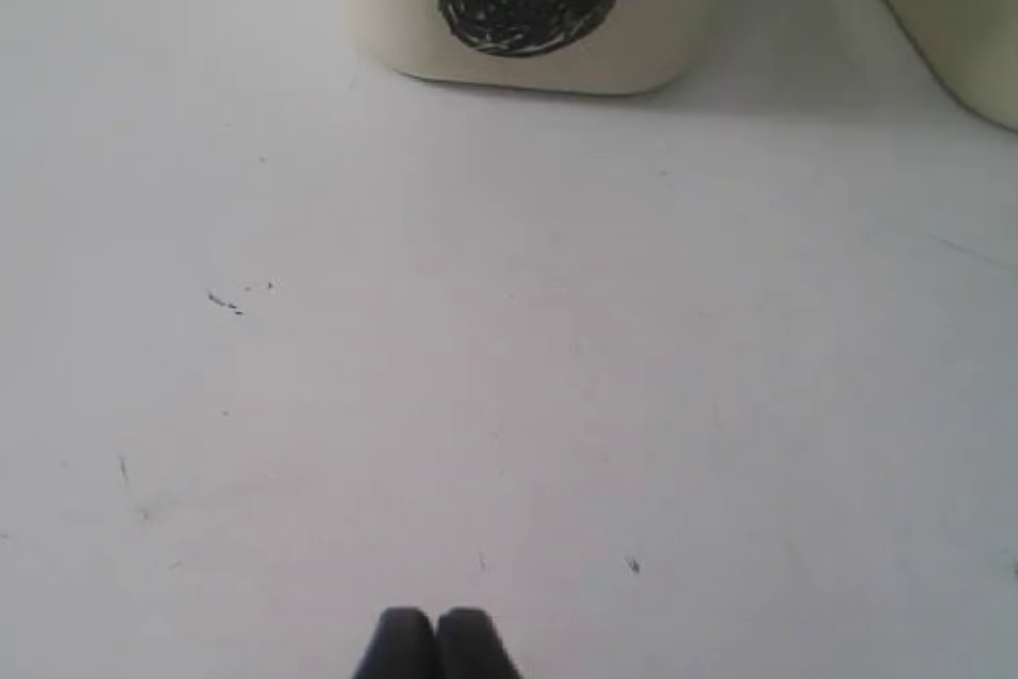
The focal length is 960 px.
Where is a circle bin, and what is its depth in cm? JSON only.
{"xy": [526, 36], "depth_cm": 37.3}
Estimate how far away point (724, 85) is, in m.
0.427
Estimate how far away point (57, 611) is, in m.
0.227
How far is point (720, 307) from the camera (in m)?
0.328
